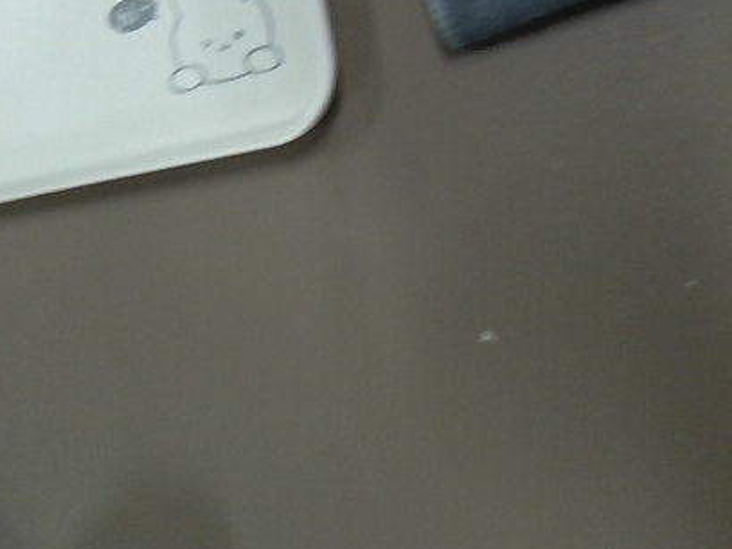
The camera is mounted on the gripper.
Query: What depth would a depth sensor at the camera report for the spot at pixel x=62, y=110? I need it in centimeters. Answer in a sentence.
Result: Seen from the camera, the spot at pixel x=62, y=110 lies at a depth of 41.7 centimeters.
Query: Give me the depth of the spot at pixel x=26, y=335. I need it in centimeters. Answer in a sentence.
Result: In camera coordinates, the spot at pixel x=26, y=335 has a depth of 44.0 centimeters.
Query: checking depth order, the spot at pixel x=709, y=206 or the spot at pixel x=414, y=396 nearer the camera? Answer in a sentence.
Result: From the camera's viewpoint, the closer of the spot at pixel x=709, y=206 and the spot at pixel x=414, y=396 is the spot at pixel x=709, y=206.
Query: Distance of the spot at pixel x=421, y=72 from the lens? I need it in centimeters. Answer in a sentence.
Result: The spot at pixel x=421, y=72 appears at a camera distance of 35.2 centimeters.
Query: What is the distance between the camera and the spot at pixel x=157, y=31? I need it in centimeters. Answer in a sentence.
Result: The distance from the camera to the spot at pixel x=157, y=31 comes out to 39.4 centimeters.
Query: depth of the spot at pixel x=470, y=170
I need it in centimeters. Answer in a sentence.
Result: The range from the camera to the spot at pixel x=470, y=170 is 34.9 centimeters.
